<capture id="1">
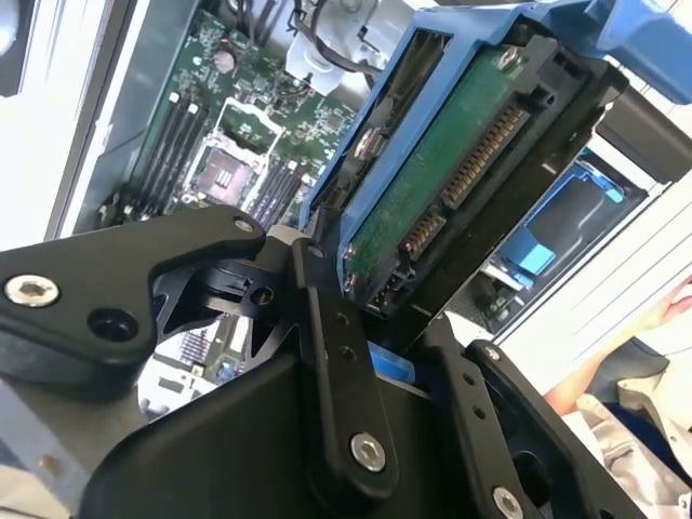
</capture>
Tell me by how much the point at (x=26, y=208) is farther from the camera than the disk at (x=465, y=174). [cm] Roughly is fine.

Around 44 centimeters.

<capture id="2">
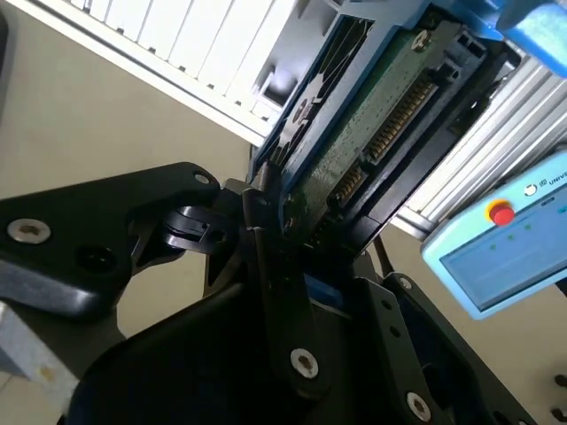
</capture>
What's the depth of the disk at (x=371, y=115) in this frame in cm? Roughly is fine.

Around 11 centimeters.

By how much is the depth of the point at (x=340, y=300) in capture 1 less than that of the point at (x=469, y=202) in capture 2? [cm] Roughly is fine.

43 centimeters.

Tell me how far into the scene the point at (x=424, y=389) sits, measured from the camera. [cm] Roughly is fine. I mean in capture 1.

Around 10 centimeters.

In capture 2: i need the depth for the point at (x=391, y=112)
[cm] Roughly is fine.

Around 10 centimeters.

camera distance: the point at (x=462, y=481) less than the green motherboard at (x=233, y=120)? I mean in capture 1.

Yep.

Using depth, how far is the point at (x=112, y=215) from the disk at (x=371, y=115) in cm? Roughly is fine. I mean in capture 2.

Around 8 centimeters.

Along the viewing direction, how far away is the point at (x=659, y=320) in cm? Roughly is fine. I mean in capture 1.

Around 72 centimeters.

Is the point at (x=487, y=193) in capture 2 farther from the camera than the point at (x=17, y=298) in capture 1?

Yep.

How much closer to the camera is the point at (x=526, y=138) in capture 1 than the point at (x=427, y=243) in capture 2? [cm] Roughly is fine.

44 centimeters.

